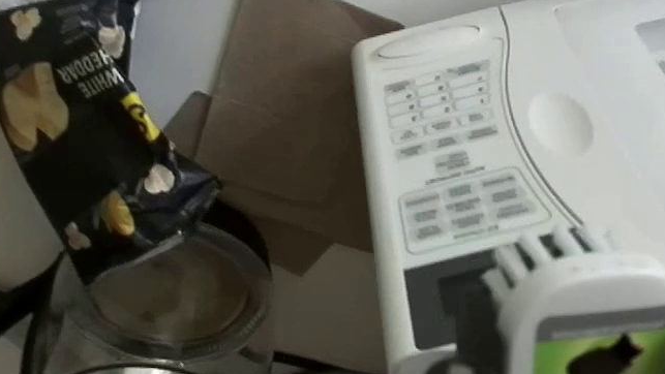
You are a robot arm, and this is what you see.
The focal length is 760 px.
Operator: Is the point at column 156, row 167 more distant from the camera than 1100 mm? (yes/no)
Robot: No.
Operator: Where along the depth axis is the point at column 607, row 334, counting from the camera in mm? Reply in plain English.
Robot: The camera is 141 mm from the point at column 607, row 334.
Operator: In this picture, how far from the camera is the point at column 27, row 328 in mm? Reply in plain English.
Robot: That's 574 mm.
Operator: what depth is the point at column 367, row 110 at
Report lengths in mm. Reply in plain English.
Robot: About 440 mm from the camera.
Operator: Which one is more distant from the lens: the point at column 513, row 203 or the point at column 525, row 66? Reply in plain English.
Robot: Looks like the point at column 525, row 66.
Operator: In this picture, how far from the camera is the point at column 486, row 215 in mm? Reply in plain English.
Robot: 339 mm from the camera.
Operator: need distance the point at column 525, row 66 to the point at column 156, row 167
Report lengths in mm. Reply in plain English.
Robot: ~224 mm
